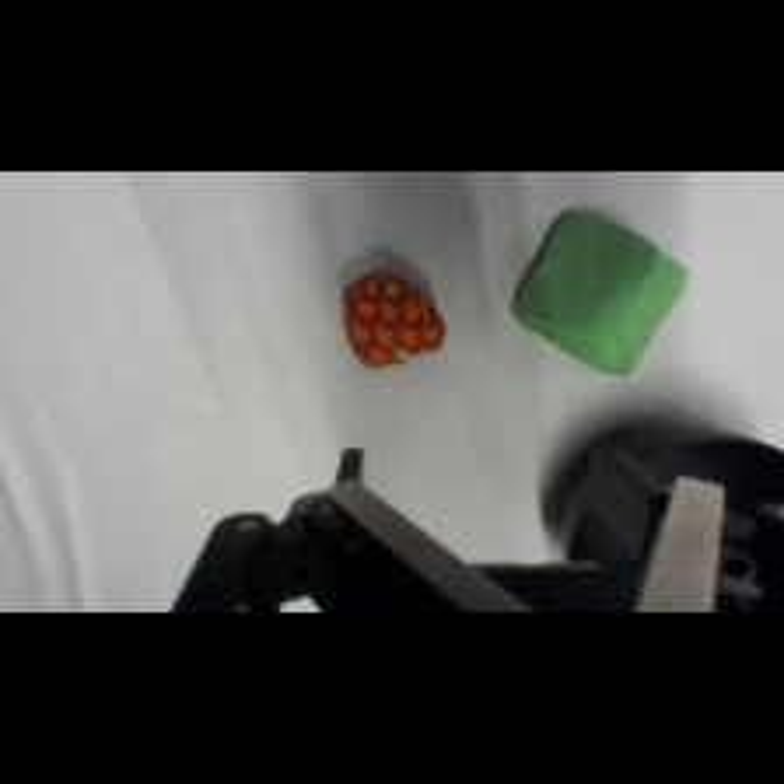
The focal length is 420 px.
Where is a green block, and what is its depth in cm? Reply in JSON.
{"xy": [600, 292], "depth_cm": 26.3}
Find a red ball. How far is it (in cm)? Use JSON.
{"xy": [393, 320], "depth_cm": 25.6}
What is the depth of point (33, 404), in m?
0.33
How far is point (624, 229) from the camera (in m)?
0.26
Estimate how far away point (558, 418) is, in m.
0.33
